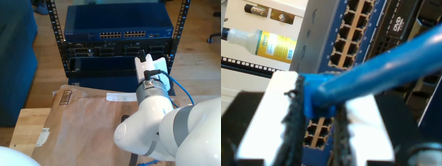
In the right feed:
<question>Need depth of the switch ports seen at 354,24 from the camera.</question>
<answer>about 295 mm</answer>
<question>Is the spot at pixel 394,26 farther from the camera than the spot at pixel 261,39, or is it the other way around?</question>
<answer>the spot at pixel 261,39</answer>
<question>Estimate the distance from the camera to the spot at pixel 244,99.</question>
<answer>about 86 mm</answer>
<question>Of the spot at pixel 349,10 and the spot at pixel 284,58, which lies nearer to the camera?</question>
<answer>the spot at pixel 349,10</answer>
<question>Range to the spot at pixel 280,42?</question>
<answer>about 936 mm</answer>
